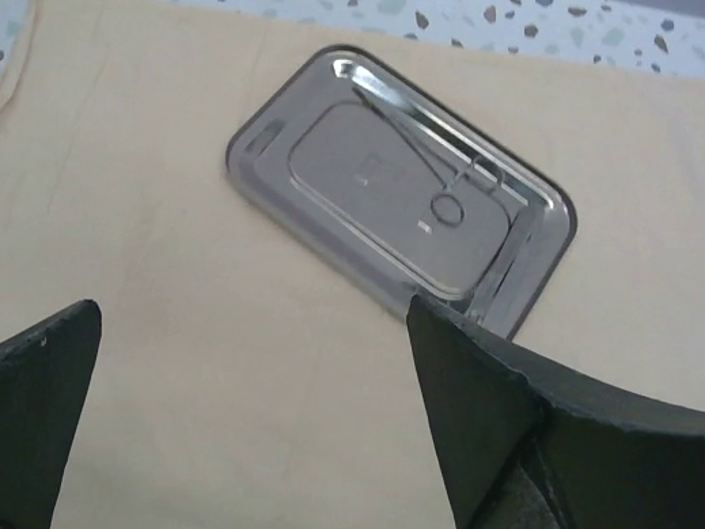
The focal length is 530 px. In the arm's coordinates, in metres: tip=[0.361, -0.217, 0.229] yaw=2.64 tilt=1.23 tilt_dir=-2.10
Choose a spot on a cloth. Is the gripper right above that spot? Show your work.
Cloth: pixel (253, 412)
Spot straight below the gripper: (242, 381)
Gap right in the picture: about 0.007 m
Gap up in the picture: about -0.019 m
Picture right, in the arm's axes = (cos(yaw), sin(yaw)) = (cos(2.64), sin(2.64)) = (-0.877, 0.481)
Picture up, in the arm's axes = (-sin(yaw), cos(yaw)) = (-0.481, -0.877)
Move = gap right * picture right + gap up * picture up = 0.007 * (-0.877, 0.481) + (-0.019) * (-0.481, -0.877) = (0.003, 0.020) m
Target = tip + move = (0.361, -0.217) + (0.003, 0.020) = (0.364, -0.197) m
Length of the move = sqrt(0.003^2 + 0.020^2) = 0.02022 m
Lined up (within 0.02 m)? 0.02022 >= 0.02, so no
